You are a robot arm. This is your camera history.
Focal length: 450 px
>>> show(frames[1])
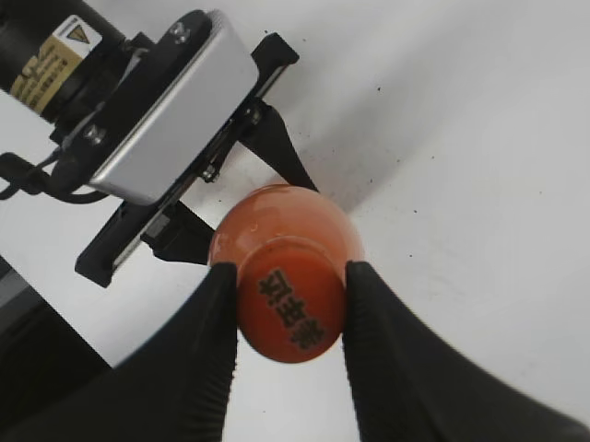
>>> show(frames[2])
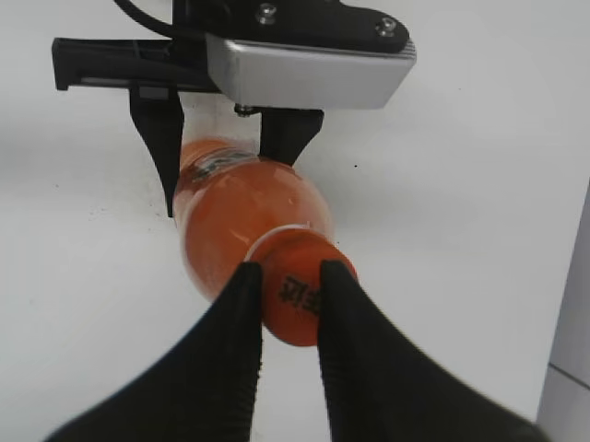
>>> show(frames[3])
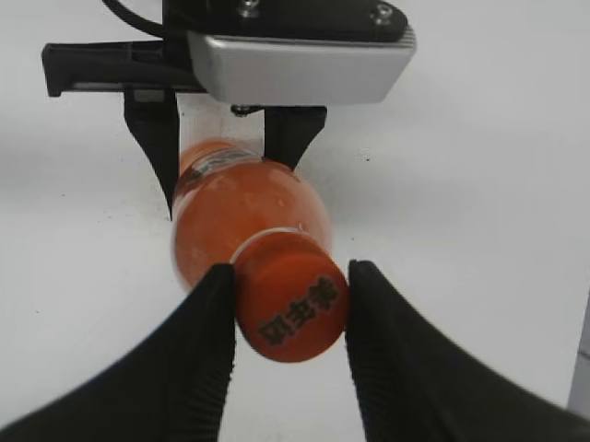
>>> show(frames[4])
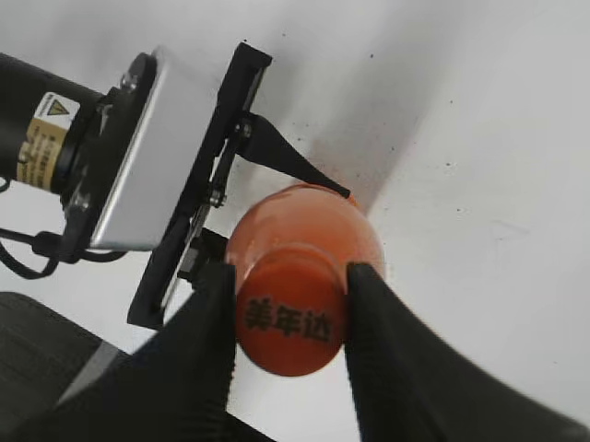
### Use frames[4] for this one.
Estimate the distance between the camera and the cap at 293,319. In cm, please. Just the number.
11

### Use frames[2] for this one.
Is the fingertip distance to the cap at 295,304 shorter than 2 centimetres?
Yes.

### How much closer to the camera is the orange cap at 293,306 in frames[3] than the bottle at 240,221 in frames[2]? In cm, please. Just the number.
3

